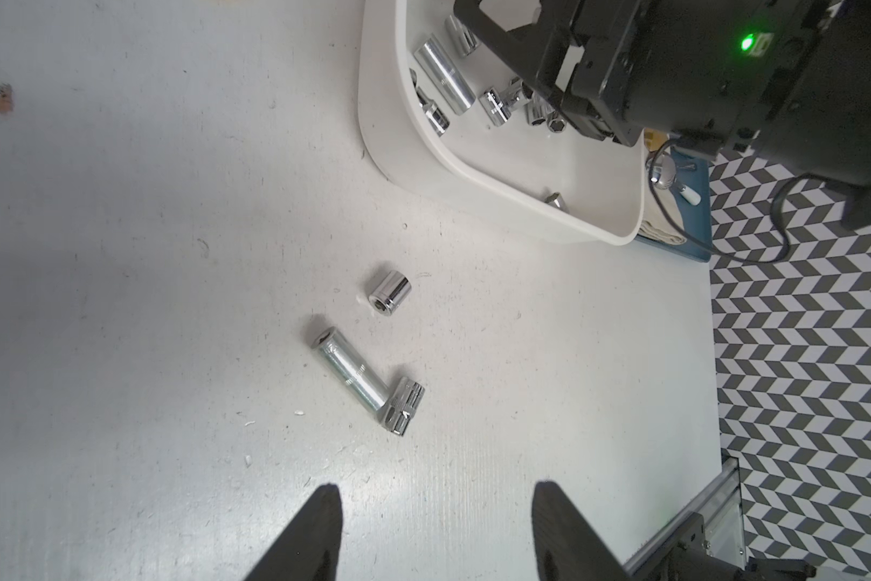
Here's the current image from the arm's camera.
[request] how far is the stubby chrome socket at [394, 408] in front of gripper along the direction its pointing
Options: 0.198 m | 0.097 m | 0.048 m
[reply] 0.097 m
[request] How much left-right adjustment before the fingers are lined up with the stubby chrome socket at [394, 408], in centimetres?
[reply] Left by 1.0 cm
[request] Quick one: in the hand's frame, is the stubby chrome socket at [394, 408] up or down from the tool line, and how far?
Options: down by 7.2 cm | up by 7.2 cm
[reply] down by 7.2 cm
